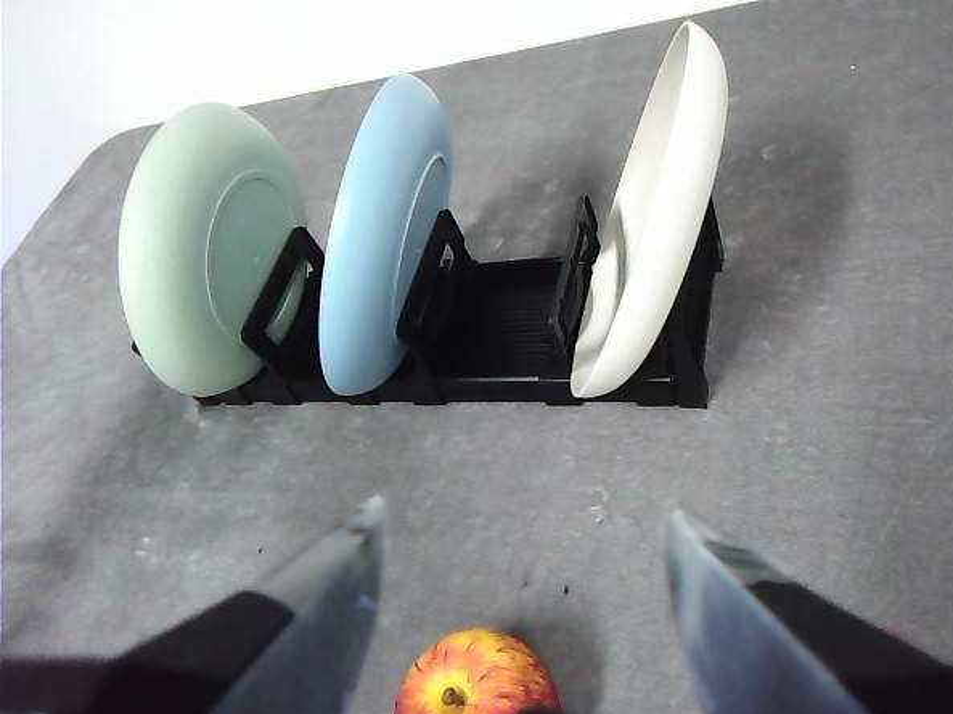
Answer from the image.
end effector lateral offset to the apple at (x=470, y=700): 24 mm to the left
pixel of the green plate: (x=201, y=242)
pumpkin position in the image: no pumpkin in this image
